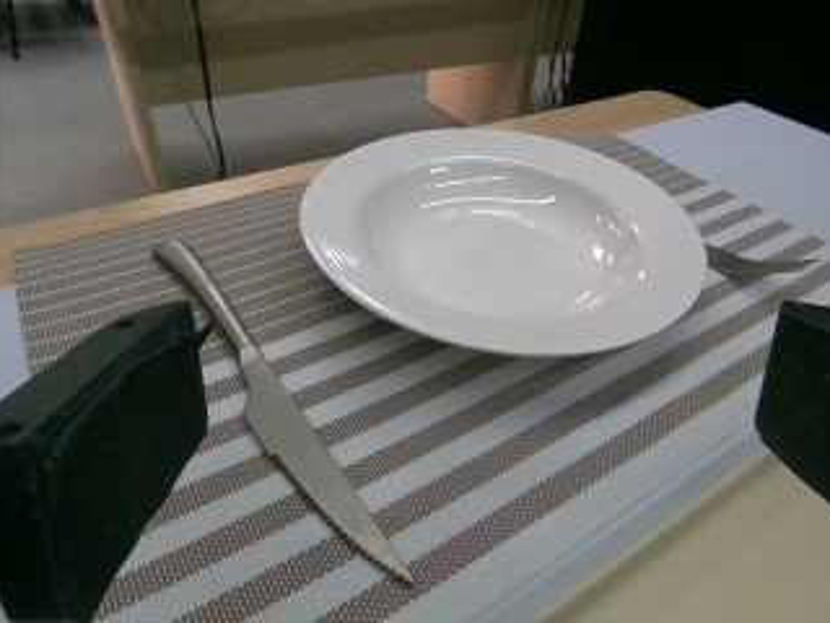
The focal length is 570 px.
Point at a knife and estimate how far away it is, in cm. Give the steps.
Position in the image: (276, 421)
Edges: (254, 433), (295, 406)
Apparent size = √((295 - 254)² + (433 - 406)²) = 49 px
Actual size ≈ 2.0 cm
Depth = focal length × actual size / apparent size = 570 × 2.0 / 49 = 23.3 cm
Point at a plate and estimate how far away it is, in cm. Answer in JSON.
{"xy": [491, 234], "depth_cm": 34.2}
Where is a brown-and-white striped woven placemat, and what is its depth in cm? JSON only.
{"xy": [501, 450], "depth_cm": 23.1}
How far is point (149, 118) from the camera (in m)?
1.368
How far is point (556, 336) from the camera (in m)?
0.240
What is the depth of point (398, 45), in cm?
158.9
